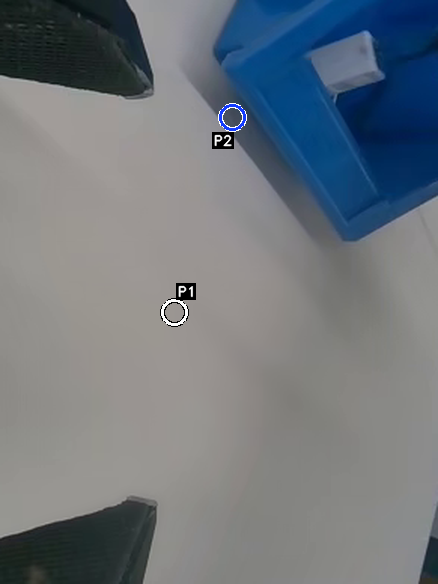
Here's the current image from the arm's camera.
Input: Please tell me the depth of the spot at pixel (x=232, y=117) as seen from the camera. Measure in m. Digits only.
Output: 0.258
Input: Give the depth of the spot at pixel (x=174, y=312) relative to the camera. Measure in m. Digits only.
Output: 0.244
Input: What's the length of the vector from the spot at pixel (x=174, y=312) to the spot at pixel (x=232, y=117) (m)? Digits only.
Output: 0.090
